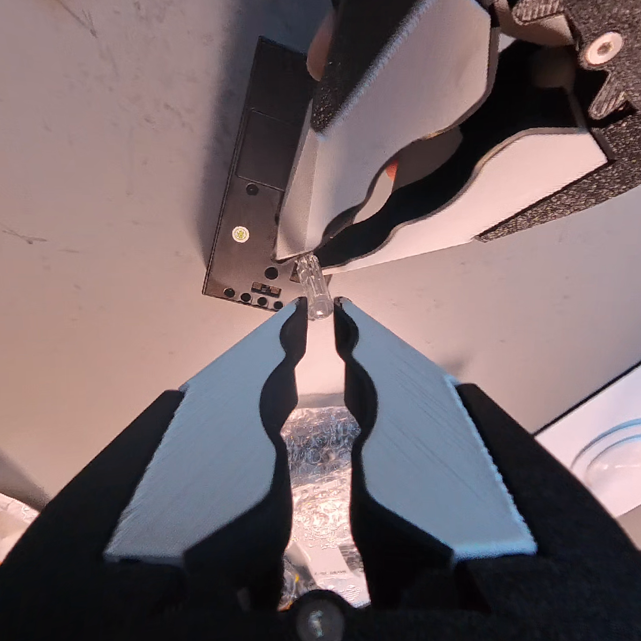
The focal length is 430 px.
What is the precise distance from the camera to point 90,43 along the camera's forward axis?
0.171 meters

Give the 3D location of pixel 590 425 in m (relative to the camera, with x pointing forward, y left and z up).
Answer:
(0.316, -0.203, -0.081)

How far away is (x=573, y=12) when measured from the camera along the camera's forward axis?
8.1 cm

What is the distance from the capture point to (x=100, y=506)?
0.068m

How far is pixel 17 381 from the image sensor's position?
0.245 metres

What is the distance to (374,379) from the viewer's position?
0.320 ft

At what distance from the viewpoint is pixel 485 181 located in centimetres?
11.9

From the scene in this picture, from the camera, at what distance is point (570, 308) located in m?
0.260

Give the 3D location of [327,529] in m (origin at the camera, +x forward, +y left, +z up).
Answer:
(0.280, -0.005, -0.142)

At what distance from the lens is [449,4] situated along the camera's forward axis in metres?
0.085

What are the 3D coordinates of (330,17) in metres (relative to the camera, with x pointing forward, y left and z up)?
(0.120, -0.003, 0.079)

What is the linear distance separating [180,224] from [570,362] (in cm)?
25.6

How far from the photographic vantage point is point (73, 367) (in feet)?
0.802

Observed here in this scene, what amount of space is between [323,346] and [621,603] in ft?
0.677
